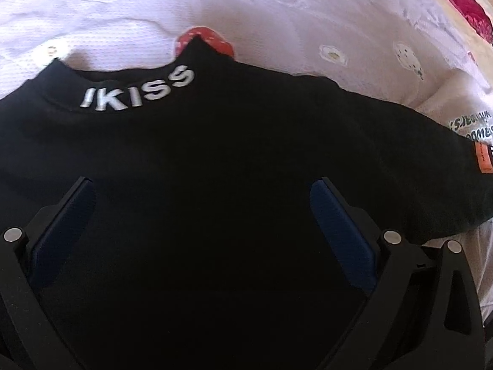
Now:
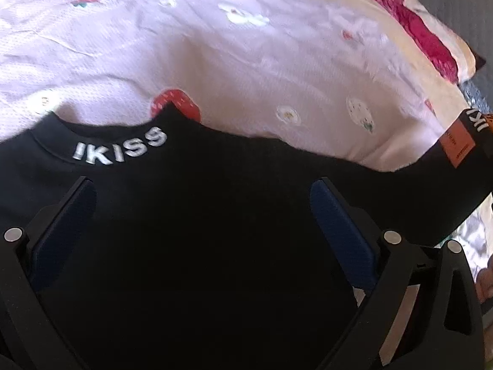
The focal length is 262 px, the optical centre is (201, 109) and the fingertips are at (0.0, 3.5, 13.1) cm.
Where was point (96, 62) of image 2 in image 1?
[112, 7]
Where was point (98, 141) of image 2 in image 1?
[112, 84]
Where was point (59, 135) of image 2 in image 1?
[66, 83]
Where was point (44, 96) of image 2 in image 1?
[51, 45]
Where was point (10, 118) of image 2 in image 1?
[14, 73]
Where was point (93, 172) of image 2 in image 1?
[104, 122]
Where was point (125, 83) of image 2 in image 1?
[144, 24]
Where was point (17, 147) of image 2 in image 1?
[19, 103]
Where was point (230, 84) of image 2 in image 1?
[265, 22]
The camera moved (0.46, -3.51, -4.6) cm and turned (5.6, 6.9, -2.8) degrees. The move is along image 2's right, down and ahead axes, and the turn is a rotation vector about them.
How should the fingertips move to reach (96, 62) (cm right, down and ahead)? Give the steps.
Same point in image 1: (112, 7)
Lens distortion: too large to triangulate
Depth ≈ 31.2 cm
Right of the camera ≈ -13.4 cm
Down from the camera ≈ -6.0 cm
Offset = (right, down, depth) − fingertips = (-13.4, -6.0, 31.2) − (0.0, 3.5, 13.1) = (-13.4, -9.5, 18.1) cm
Between the fingers? no
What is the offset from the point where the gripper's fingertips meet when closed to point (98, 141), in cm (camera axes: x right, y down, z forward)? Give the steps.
Same point in image 1: (112, 84)
Lens distortion: too large to triangulate
Depth ≈ 23.9 cm
Right of the camera ≈ -9.9 cm
Down from the camera ≈ 3.1 cm
Offset = (right, down, depth) − fingertips = (-9.9, 3.1, 23.9) − (0.0, 3.5, 13.1) = (-9.9, -0.4, 10.8) cm
Between the fingers? no
